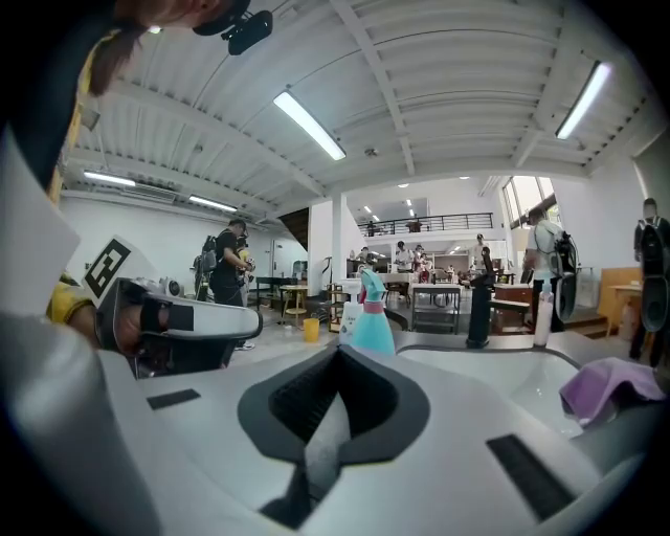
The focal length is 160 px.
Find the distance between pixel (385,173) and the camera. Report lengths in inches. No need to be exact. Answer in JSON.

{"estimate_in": 100}

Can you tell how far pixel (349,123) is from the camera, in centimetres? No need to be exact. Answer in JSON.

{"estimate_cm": 158}

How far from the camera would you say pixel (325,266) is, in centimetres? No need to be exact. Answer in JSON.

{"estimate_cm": 382}

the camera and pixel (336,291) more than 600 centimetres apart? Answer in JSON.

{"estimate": false}

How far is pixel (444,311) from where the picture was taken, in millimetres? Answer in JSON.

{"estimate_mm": 2100}

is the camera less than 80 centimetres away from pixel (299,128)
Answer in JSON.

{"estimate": false}

